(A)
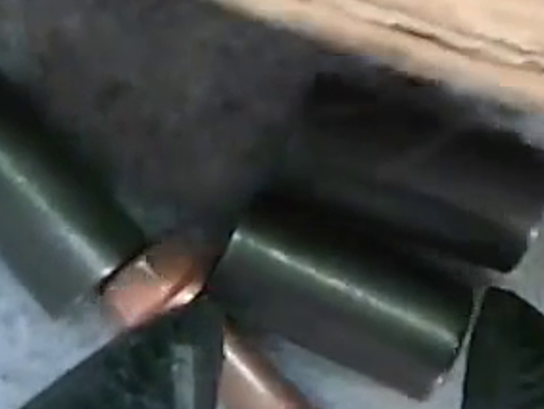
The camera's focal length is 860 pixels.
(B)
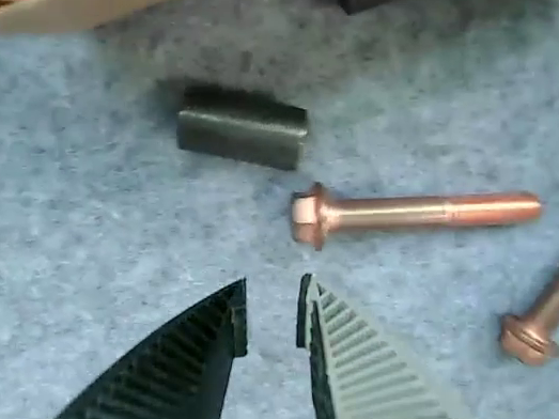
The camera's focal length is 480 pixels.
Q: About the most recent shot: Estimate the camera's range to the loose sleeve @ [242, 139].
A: About 5.1 inches.
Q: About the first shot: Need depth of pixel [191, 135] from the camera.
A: About 5.1 inches.
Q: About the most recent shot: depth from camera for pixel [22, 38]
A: About 5.3 inches.
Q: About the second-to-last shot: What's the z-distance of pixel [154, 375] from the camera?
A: About 4.3 inches.
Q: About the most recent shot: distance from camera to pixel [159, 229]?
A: About 6.1 inches.
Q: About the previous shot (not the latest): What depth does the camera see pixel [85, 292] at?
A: About 5.0 inches.
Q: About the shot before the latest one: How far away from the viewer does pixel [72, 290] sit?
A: About 5.0 inches.
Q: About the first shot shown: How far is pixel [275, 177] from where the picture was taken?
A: About 5.0 inches.
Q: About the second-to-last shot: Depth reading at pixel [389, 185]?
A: About 4.6 inches.
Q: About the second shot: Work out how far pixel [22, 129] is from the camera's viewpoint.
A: About 5.6 inches.
